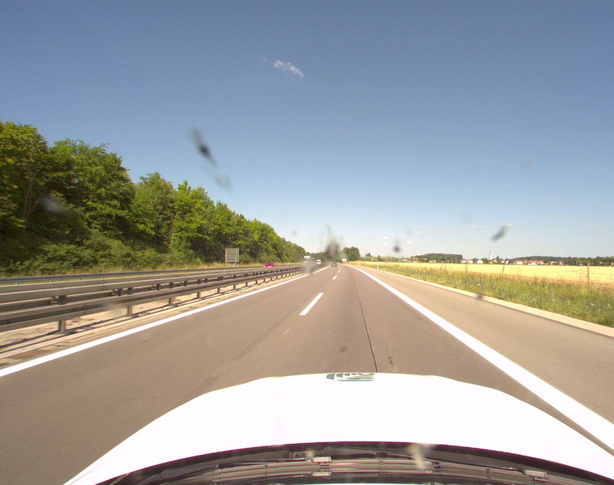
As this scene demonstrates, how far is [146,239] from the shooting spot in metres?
43.7

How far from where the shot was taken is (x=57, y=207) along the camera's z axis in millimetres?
32588

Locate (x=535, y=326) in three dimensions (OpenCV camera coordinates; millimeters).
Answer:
(5027, 1813, 5840)

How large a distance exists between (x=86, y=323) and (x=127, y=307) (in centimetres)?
115

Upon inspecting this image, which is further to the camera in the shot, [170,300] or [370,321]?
[170,300]

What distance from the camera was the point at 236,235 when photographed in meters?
72.8

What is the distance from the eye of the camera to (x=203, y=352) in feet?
17.5

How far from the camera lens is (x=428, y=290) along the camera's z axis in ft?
46.0

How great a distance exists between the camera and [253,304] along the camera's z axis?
11232 millimetres

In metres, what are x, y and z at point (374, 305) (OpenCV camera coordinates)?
(2.34, 2.14, 9.83)

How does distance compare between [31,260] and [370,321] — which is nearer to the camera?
[370,321]

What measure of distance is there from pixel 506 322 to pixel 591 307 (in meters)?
3.86

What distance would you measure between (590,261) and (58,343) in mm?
16275

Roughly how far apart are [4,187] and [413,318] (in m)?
31.2

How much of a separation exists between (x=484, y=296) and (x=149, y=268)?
3731 centimetres

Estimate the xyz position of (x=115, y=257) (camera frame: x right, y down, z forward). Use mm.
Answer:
(-19458, 1648, 33952)

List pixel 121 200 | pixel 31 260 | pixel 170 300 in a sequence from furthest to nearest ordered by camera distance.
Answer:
pixel 121 200
pixel 31 260
pixel 170 300

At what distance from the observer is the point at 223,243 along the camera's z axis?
6982cm

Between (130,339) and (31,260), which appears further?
(31,260)

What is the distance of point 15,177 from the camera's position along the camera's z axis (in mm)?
27386

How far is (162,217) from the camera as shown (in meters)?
51.8

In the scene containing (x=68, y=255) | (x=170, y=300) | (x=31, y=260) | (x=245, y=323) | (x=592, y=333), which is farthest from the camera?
(x=68, y=255)

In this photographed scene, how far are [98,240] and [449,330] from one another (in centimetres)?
3585
